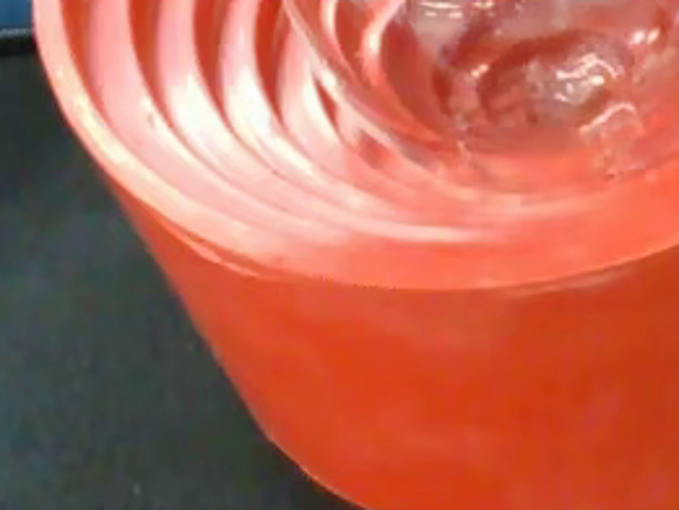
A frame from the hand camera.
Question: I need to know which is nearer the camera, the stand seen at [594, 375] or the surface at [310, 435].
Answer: The stand seen at [594, 375].

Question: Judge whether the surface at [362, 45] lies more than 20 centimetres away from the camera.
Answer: No.

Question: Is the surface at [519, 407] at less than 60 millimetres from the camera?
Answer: No.

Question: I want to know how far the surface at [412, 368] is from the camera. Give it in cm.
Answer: 13.4 centimetres.

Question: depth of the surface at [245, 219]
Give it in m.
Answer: 0.135 metres.

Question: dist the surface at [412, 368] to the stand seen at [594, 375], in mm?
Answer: 15 millimetres.

